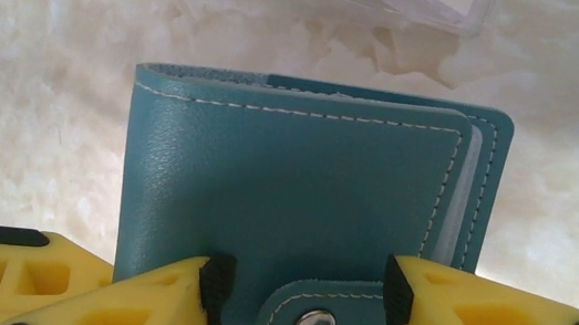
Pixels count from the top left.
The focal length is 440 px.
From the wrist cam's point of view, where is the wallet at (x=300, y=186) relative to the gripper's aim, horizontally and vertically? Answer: For a straight-on approach to the wallet at (x=300, y=186), shift the end effector 0.1 cm left and 2.0 cm up.
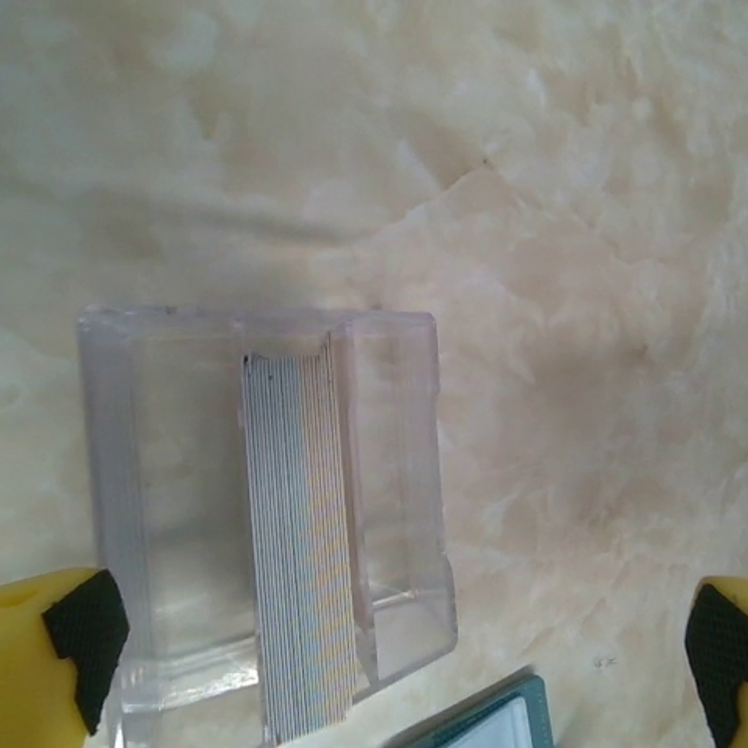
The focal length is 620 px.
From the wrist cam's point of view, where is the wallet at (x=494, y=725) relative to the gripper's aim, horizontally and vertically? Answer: For a straight-on approach to the wallet at (x=494, y=725), shift the end effector 3.7 cm right and 15.8 cm down.
